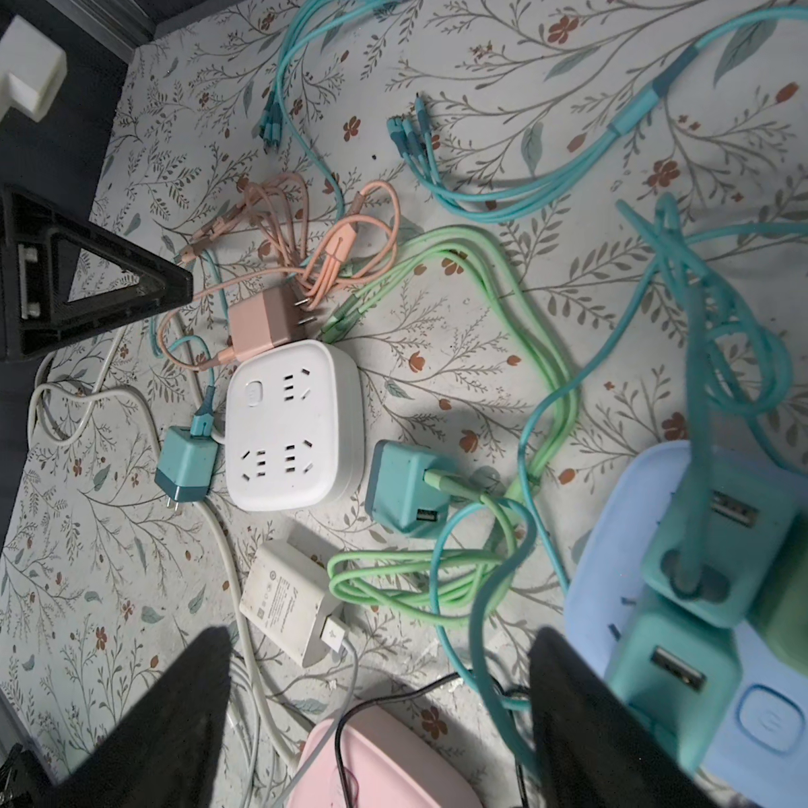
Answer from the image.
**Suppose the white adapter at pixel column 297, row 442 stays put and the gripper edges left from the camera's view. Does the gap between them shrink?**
yes

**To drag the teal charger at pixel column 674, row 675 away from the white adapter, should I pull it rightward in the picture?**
yes

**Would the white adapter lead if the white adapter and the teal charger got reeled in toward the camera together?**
no

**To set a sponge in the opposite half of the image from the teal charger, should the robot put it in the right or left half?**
left

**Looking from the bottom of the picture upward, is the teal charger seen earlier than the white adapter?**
yes

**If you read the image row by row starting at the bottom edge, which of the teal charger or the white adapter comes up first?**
the teal charger

